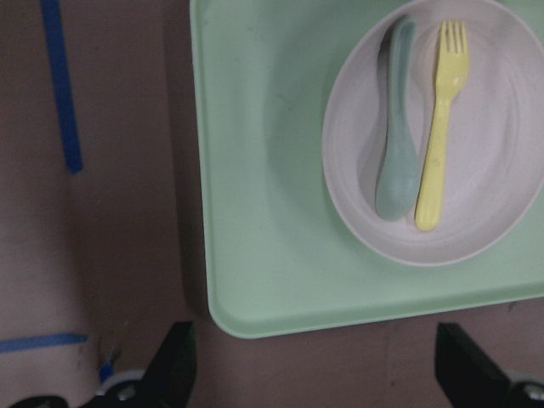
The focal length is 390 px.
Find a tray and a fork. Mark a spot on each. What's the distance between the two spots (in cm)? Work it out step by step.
Tray: at (287, 269), depth ≈ 33.2 cm
Fork: at (452, 70), depth ≈ 31.6 cm
Difference in the image plane ≈ 21.0 cm
Depth difference = 33.2 - 31.6 = 1.6 cm
Total distance = sqrt(difference in the image plane^2 + depth difference^2) = sqrt(21.0^2 + 1.6^2) = 21.1 cm
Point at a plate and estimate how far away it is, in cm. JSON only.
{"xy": [495, 142], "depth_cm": 34.9}
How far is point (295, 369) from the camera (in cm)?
36.0
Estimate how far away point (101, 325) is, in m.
0.312
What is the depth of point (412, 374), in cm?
38.8
